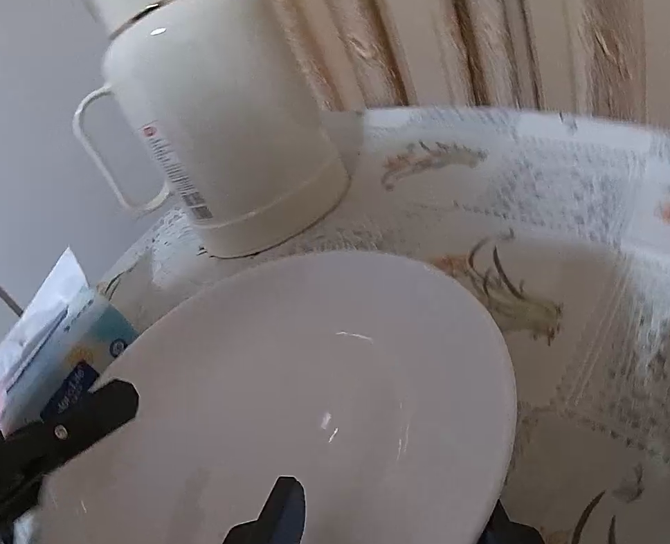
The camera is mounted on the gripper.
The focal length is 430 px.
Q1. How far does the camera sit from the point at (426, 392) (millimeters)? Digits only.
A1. 142

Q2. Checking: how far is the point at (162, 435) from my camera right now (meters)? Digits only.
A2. 0.181

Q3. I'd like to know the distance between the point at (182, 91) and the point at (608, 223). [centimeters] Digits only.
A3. 25.3

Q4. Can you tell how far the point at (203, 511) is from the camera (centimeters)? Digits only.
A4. 15.3

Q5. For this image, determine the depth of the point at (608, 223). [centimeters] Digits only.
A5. 20.0

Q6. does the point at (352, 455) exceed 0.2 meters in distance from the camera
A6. no

